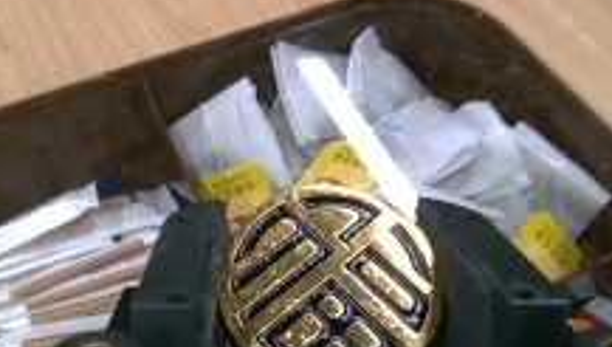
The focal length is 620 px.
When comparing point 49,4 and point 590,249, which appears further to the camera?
point 49,4

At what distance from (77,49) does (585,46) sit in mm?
257

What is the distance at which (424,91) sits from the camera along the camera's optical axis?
255 millimetres

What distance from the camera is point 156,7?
1.077 feet

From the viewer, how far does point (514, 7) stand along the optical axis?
1.117ft

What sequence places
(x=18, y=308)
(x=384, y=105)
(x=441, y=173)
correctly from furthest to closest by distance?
(x=384, y=105) → (x=441, y=173) → (x=18, y=308)

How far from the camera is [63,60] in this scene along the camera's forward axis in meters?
0.300

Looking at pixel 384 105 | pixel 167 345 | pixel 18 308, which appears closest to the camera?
pixel 167 345

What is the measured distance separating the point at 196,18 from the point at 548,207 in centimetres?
20.2

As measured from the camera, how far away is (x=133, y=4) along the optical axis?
32.8 centimetres

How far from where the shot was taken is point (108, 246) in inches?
7.63

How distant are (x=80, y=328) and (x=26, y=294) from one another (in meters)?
0.025

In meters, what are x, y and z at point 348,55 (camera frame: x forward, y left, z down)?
(0.246, -0.016, -0.046)

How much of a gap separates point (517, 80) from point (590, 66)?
0.371 ft

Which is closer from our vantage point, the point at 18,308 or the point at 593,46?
the point at 18,308

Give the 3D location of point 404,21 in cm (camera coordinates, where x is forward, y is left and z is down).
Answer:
(24.6, -3.8, -5.9)

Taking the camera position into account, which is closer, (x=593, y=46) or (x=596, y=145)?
(x=596, y=145)

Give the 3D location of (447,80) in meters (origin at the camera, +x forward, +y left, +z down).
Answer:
(0.250, -0.056, -0.037)

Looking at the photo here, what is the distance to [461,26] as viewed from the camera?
0.239m

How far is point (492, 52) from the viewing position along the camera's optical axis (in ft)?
0.761

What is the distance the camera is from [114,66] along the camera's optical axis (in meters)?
0.299

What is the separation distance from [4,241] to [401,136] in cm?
13.5

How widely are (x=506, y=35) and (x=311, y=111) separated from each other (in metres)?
0.075
